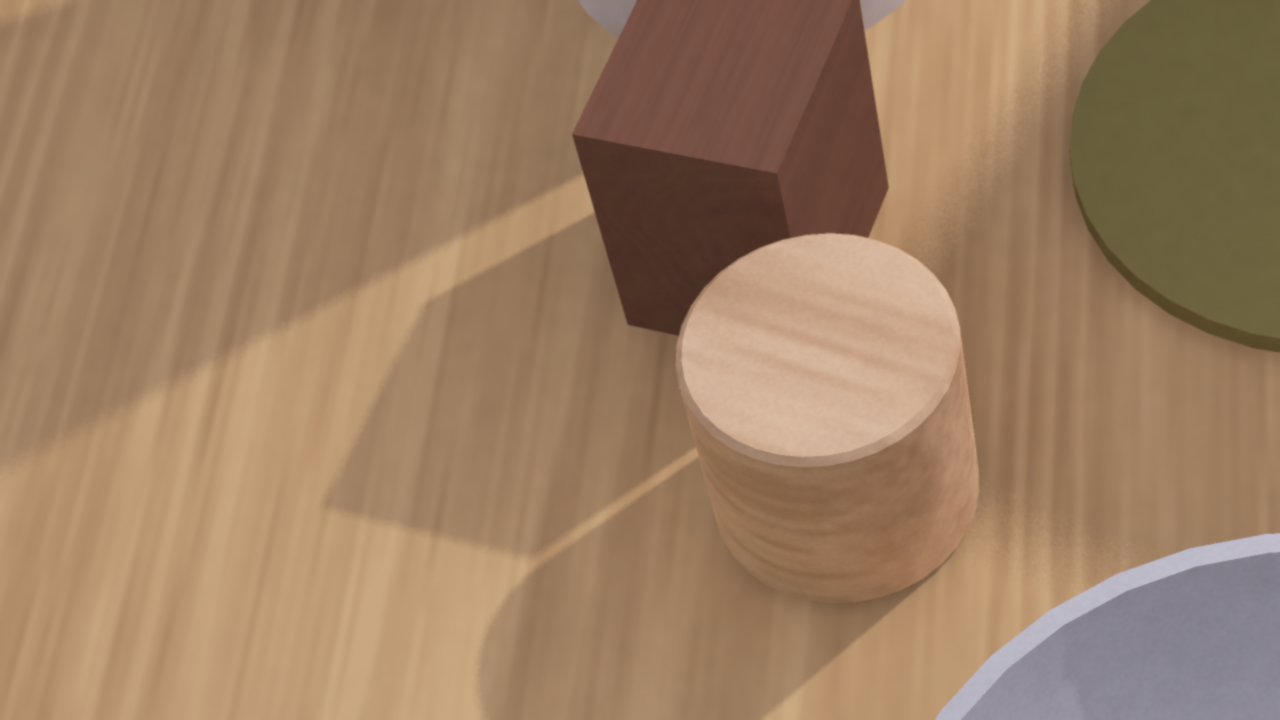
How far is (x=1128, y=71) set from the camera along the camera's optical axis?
489 mm

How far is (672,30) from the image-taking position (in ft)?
1.47

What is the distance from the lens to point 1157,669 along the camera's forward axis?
1.303 ft

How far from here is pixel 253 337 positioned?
0.49m

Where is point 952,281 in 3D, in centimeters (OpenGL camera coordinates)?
(5.2, 1.3, -47.5)

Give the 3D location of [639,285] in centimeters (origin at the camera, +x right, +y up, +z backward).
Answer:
(0.0, 1.2, -46.9)

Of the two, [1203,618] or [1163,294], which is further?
[1163,294]

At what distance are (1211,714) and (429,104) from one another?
19.4 cm

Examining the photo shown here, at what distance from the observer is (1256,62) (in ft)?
1.59

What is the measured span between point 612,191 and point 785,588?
2.70 inches

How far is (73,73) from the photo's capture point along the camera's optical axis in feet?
1.76

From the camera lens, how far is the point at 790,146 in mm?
432

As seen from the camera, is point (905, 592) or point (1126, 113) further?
point (1126, 113)

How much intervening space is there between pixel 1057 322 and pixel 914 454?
0.203 ft

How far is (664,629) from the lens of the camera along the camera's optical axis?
0.45 m

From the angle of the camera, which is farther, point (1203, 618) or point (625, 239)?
point (625, 239)

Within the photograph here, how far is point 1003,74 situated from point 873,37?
2.6cm
